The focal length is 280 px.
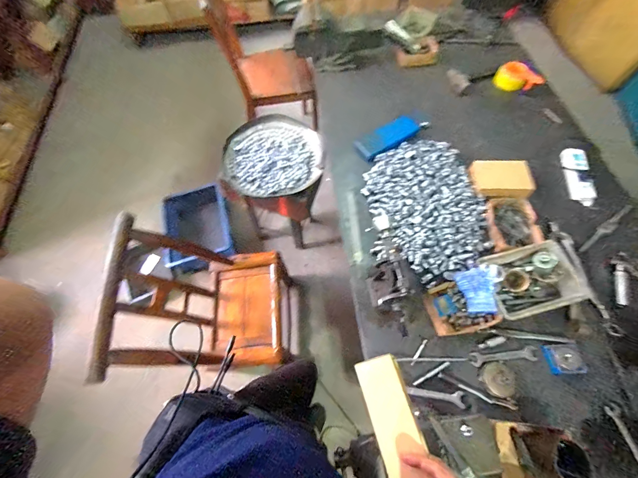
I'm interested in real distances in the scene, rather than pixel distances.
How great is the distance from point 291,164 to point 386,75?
24.95 inches

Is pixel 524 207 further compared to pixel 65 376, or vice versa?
pixel 524 207

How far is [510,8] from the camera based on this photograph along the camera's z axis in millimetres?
1336

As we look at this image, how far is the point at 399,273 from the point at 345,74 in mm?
1022

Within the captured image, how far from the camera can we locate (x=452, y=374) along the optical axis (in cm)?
71.7

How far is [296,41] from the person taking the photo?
1.188m

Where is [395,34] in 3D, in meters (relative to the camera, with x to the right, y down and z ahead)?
(0.321, -0.864, 1.197)

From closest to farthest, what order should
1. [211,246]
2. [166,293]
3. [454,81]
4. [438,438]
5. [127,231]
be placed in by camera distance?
[438,438] → [127,231] → [166,293] → [454,81] → [211,246]

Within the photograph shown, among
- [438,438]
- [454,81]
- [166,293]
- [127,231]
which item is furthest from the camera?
[454,81]

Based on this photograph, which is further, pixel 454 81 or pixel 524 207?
pixel 454 81

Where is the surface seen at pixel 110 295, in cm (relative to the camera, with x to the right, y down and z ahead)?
(-51.0, 13.8, 69.4)

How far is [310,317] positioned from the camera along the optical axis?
1.395 metres

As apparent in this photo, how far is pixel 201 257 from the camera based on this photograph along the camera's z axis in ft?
4.547

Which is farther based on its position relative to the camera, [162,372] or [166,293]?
[166,293]

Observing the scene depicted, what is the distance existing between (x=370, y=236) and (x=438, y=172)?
34.3cm

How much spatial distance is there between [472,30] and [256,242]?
1507 millimetres

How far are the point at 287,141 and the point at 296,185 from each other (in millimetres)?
213

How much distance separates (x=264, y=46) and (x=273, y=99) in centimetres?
133.8

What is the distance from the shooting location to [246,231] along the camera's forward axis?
4.789ft

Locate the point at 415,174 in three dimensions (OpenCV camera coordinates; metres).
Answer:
(0.327, -0.217, 0.958)

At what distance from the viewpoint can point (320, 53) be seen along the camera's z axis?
122.0 cm

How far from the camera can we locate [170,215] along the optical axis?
1.431 metres

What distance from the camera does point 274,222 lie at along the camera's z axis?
1.515m
